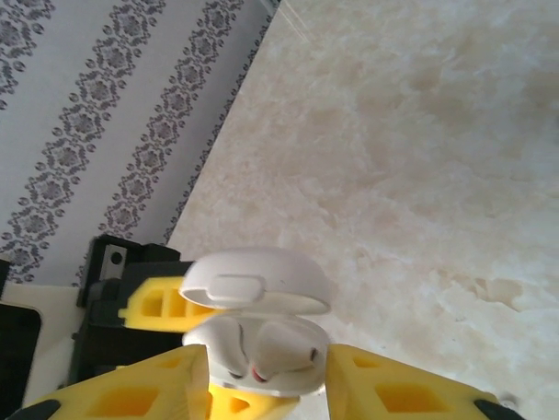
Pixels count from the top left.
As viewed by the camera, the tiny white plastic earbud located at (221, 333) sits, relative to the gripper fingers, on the left.
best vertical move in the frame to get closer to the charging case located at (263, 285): up
